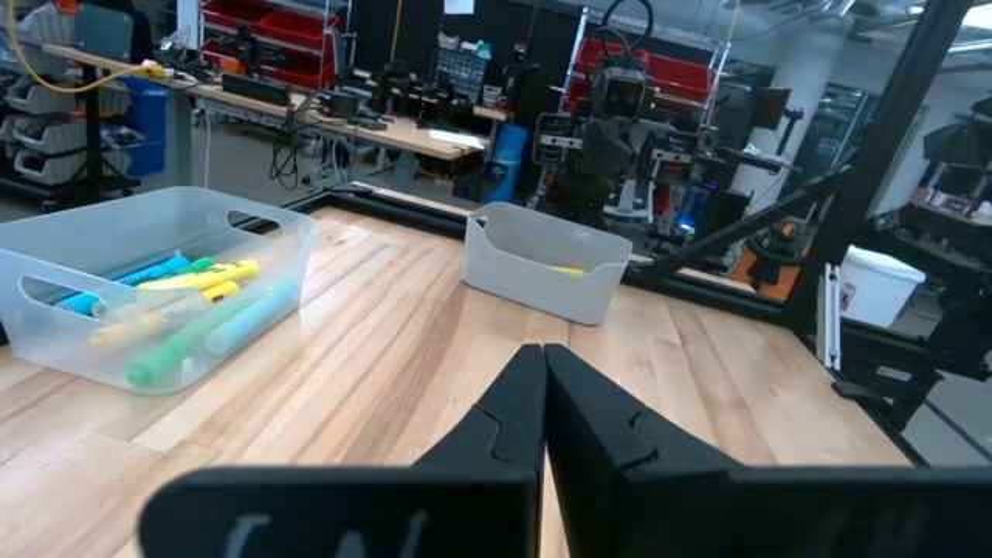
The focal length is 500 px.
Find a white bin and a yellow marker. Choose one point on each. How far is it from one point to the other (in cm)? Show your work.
White bin: at (529, 242), depth ≈ 68.3 cm
Yellow marker: at (211, 276), depth ≈ 43.3 cm
Difference in the image plane ≈ 29.4 cm
Depth difference = 68.3 − 43.3 = 25.0 cm
Straight-line distance = √(difference in the image plane² + depth difference²) = √(29.4² + 25.0²) = 38.6 cm
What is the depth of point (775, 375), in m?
0.58
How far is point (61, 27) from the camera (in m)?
2.21
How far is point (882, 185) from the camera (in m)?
0.65
